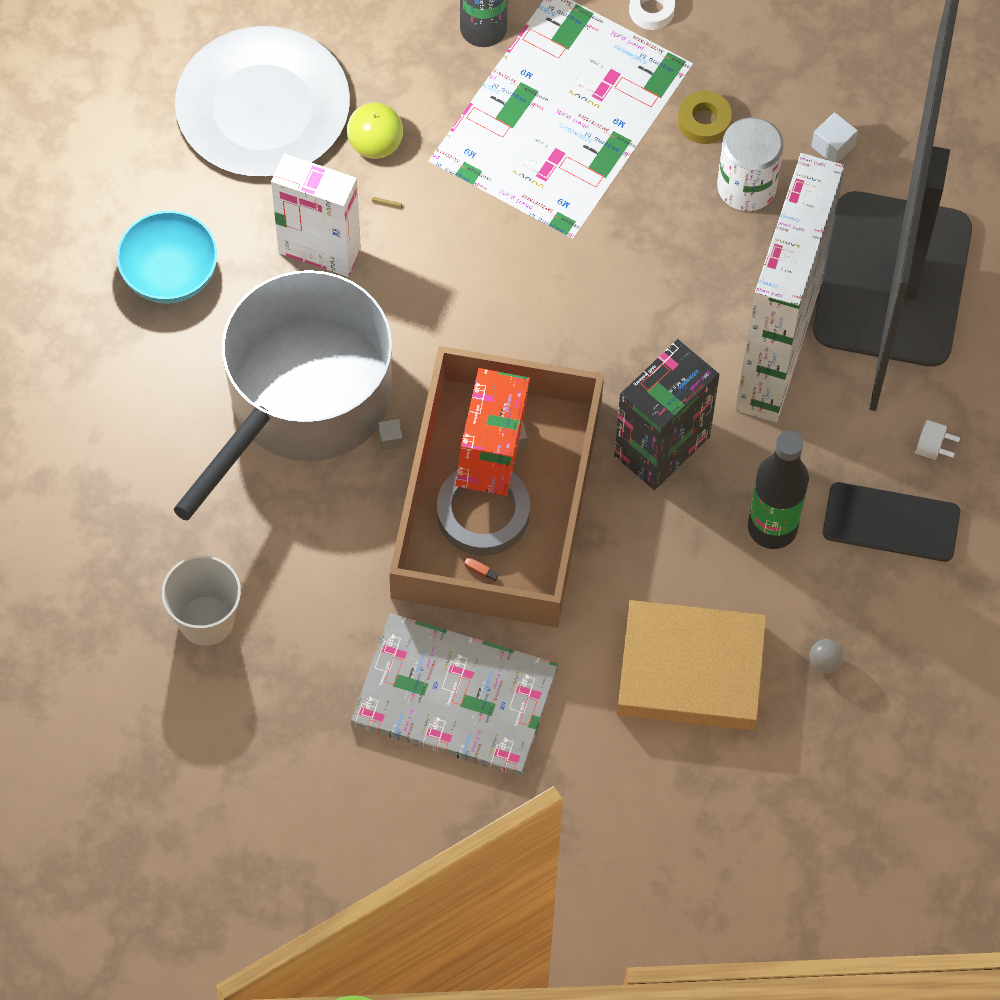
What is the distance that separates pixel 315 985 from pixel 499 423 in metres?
1.13

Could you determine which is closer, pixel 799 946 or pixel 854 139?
pixel 799 946

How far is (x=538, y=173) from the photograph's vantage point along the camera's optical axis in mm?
4194

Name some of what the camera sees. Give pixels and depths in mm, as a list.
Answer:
- can [750, 164]: 4076 mm
- cup [202, 598]: 3948 mm

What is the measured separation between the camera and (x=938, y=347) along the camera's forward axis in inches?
160.93

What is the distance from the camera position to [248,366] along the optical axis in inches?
160.43

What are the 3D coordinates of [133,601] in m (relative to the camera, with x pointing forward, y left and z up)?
(3.950, 0.430, -0.119)

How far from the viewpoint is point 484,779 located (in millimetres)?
3863

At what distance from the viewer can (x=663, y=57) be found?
4.27 meters

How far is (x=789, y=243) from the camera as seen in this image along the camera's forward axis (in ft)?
12.50

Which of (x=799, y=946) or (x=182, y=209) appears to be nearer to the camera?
(x=799, y=946)

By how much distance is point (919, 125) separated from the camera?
13.872ft

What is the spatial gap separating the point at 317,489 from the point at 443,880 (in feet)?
3.90

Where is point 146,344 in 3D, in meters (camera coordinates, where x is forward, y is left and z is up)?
(4.091, 0.429, 0.189)

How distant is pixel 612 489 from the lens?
4.02 meters

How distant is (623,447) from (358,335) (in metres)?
0.36

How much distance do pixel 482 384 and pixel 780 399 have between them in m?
0.36

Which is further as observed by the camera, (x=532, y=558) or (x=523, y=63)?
(x=523, y=63)
